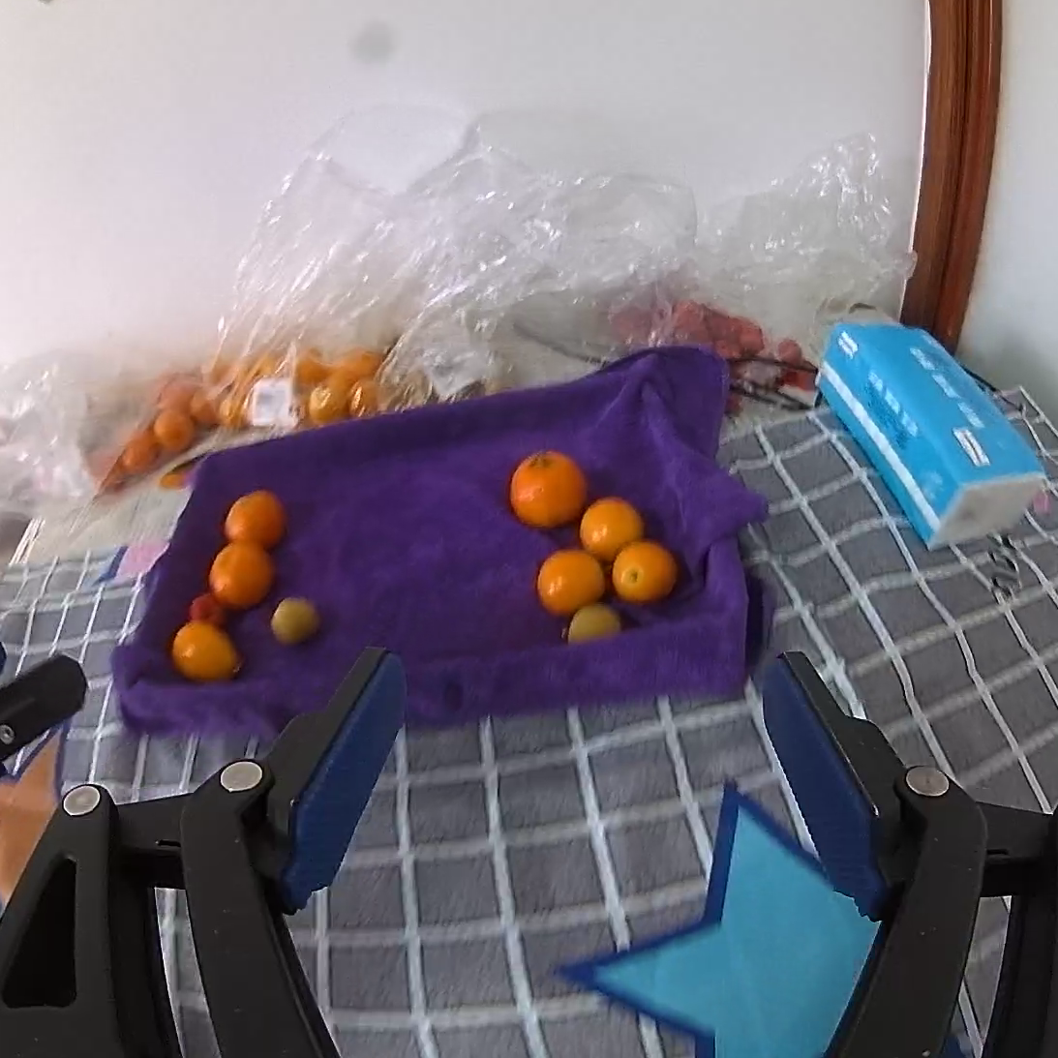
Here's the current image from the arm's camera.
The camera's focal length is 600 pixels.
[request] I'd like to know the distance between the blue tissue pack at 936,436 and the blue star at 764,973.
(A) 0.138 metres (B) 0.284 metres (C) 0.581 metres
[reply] B
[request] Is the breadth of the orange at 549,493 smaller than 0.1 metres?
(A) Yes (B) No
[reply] A
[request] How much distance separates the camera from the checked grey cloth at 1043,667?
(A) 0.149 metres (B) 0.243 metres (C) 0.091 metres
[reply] B
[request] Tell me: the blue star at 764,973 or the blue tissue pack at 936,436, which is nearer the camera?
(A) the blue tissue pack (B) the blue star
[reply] B
